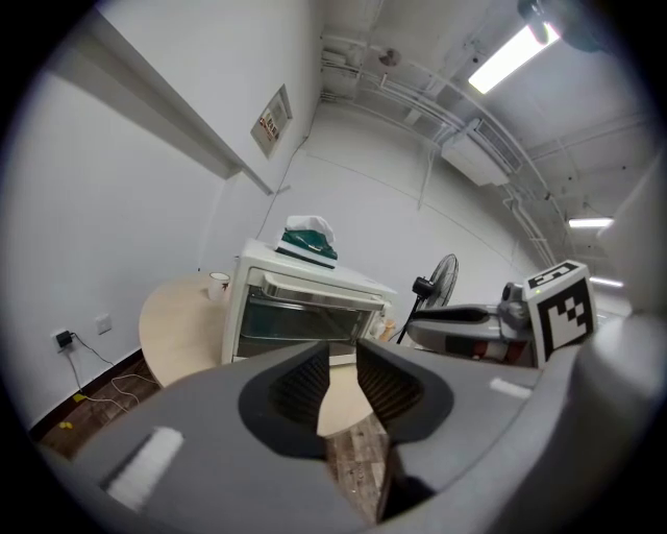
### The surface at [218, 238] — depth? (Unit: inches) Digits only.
43.5

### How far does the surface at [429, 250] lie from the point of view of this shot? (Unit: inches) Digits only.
78.2

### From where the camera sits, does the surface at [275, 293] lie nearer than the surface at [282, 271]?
Yes

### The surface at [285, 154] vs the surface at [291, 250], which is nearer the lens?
surface at [291, 250]

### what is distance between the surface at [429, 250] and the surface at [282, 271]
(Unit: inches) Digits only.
87.5

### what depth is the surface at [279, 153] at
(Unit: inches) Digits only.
53.8

